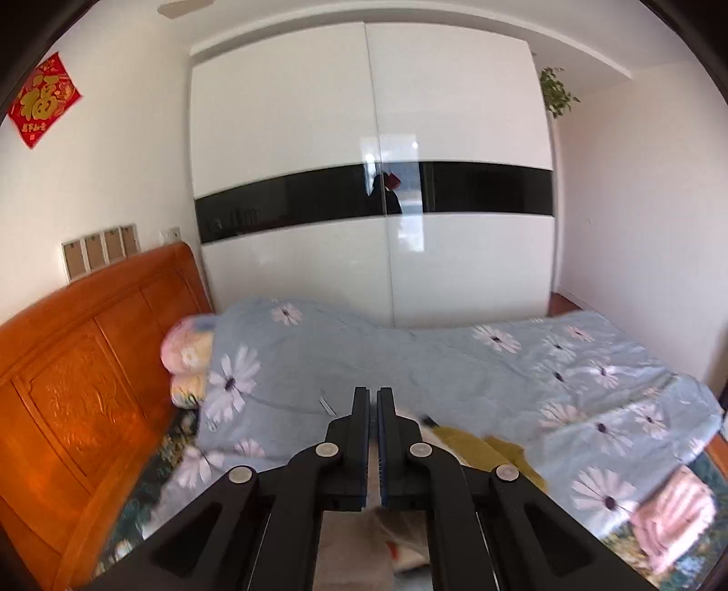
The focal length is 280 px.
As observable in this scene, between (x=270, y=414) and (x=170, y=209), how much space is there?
3.995ft

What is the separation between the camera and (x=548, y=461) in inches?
21.26

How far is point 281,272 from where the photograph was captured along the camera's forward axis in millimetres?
1455

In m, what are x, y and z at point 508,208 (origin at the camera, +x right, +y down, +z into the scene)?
(0.788, -0.576, 1.332)

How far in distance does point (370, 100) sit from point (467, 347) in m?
1.245

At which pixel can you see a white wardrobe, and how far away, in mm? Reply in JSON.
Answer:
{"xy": [373, 182], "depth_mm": 1277}

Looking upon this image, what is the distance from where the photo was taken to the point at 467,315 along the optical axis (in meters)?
1.590

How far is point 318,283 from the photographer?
1500 mm

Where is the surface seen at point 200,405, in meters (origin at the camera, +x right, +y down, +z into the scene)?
(-0.599, 0.337, 0.850)

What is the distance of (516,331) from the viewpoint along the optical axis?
120.2 cm

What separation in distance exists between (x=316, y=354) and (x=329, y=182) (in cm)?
84.4

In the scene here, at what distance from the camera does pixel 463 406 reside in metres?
0.825

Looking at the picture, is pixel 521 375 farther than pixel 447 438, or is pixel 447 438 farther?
pixel 521 375

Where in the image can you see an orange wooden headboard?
(91, 387)

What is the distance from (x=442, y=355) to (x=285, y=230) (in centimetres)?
97.7

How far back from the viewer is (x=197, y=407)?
2.827 ft

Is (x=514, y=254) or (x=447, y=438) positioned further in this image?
(x=514, y=254)

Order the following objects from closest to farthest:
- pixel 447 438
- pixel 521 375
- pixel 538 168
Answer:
pixel 447 438
pixel 521 375
pixel 538 168

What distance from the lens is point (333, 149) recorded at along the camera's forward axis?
1179 mm
